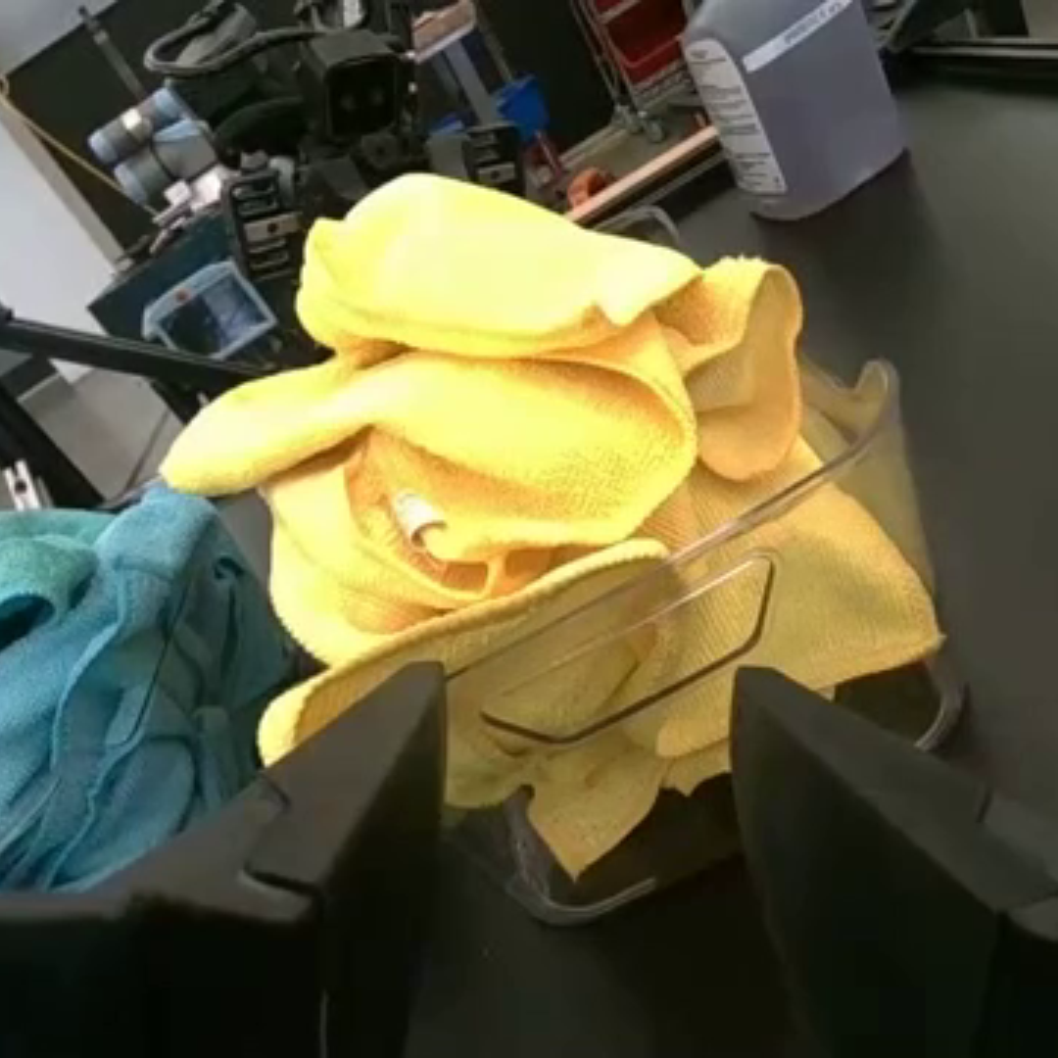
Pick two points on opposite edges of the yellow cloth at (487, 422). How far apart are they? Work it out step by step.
Actual size ≈ 21.3 cm
Opposite edges: (385, 185), (651, 803)
Apparent size = √((651 - 385)² + (803 - 185)²) = 673 px
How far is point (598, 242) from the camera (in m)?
0.281
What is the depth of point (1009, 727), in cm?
25.7
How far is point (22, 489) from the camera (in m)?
0.734
